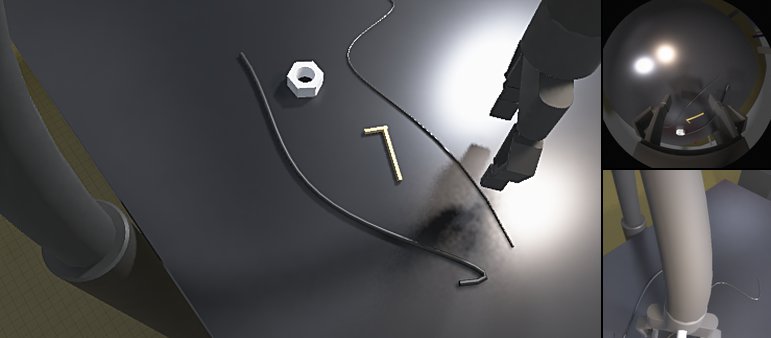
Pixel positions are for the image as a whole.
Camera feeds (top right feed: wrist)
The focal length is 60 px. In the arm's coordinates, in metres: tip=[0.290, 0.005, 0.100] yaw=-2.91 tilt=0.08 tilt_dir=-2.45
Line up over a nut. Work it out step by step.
Nut: at (680, 131)
Where the gripper would land: (688, 91)
Offset right in the picture ≈ -0.038 m
Offset up in the picture ≈ -0.215 m
Picture right, in the arm's axes = (cos(yaw), sin(yaw)) = (cos(-2.91), sin(-2.91)) = (-0.973, -0.230)
Picture up, in the arm's axes = (-sin(yaw), cos(yaw)) = (0.230, -0.973)
Move = offset right × picture right + offset up × picture up = -0.038 × (-0.973, -0.230) + (-0.215) × (0.230, -0.973) = (-0.012, 0.218) m
New position = tip + move = (0.290, 0.005) + (-0.012, 0.218) = (0.278, 0.223) m
Length of the move = √((-0.012)² + 0.218²) = 0.218 m
Lined up before moving (within 0.02 m)? 0.218 ≥ 0.02, so no
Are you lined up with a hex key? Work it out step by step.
Hex key: at (693, 117)
Where the gripper would land: (688, 91)
Offset right in the picture ≈ 0.020 m
Offset up in the picture ≈ -0.107 m
Picture right, in the arm's axes = (cos(yaw), sin(yaw)) = (cos(-2.91), sin(-2.91)) = (-0.973, -0.230)
Picture up, in the arm's axes = (-sin(yaw), cos(yaw)) = (0.230, -0.973)
Move = offset right × picture right + offset up × picture up = 0.020 × (-0.973, -0.230) + (-0.107) × (0.230, -0.973) = (-0.044, 0.100) m
New position = tip + move = (0.290, 0.005) + (-0.044, 0.100) = (0.246, 0.105) m
Length of the move = √((-0.044)² + 0.100²) = 0.109 m
Lined up (within 0.02 m)? 0.109 ≥ 0.02, so no
